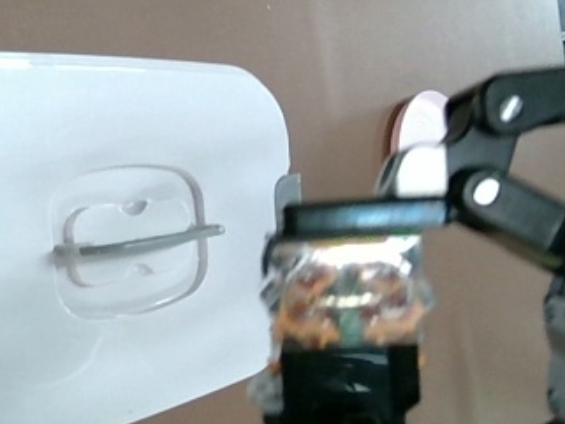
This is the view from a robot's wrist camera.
**Question:** How far is the snack package at (352,301) away from the point at (481,57), in centimeters?
**Answer:** 105.9 centimetres

**Question:** What's the distance from my viewpoint to the snack package at (352,301), in centimeters?
**Answer:** 16.5 centimetres

**Question:** Am I right that the point at (148,108) is closer to the camera than the box at (18,169), or not? (Y/N)
**Answer:** N

**Question:** Order the point at (9,389) and the point at (481,57) by distance to the camera: which is closest?
**Answer:** The point at (9,389)

**Question:** Give the depth of the point at (521,27) relative to the camera. Measure in centimeters.
**Answer:** 126.0 centimetres

**Question:** Quick one: the point at (80,410) or the point at (338,212), which is farther out from the camera?
**Answer:** The point at (80,410)

**Question:** the depth at the point at (51,215), in centimeters?
**Answer:** 39.3 centimetres

